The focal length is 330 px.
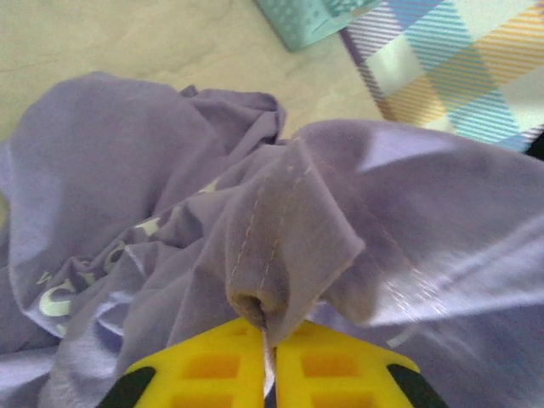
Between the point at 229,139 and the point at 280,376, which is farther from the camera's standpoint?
the point at 229,139

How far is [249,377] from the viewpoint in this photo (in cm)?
6.1

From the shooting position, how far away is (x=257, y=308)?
0.269 ft

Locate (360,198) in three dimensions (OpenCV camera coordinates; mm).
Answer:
(22, -2, 77)

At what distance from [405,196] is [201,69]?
1.206ft

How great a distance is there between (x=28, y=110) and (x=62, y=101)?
0.072ft

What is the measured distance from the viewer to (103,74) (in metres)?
0.275

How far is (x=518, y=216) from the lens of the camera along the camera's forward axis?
7.2cm

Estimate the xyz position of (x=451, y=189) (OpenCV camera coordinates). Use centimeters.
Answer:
(4.2, -0.4, 7.5)

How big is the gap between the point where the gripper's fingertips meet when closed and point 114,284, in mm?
136

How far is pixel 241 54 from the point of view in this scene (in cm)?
44.1

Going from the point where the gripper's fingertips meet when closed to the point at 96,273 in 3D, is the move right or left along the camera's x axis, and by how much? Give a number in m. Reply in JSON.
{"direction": "left", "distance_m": 0.115}

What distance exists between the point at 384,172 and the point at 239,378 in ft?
0.175

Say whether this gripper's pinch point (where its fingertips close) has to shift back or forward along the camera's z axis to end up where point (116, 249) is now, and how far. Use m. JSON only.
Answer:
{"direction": "forward", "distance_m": 0.138}

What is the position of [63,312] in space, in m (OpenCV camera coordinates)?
(-0.130, 0.068, 0.211)

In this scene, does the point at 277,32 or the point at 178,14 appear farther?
the point at 277,32

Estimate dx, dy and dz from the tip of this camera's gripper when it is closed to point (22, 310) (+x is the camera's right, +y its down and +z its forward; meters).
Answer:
(-0.149, 0.029, 0.107)

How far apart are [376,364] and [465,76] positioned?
67.3cm

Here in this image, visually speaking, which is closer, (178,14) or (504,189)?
(504,189)

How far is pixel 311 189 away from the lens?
0.071 meters

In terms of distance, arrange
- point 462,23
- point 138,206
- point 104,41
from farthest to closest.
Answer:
1. point 462,23
2. point 104,41
3. point 138,206

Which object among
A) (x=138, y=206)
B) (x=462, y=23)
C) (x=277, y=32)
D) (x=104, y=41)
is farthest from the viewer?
(x=462, y=23)

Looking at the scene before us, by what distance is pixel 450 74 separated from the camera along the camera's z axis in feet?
1.977

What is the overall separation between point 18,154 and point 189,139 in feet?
0.414

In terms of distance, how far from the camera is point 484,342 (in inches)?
3.35

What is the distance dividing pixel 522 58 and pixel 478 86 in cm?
6.9

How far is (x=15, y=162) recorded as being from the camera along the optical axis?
207mm
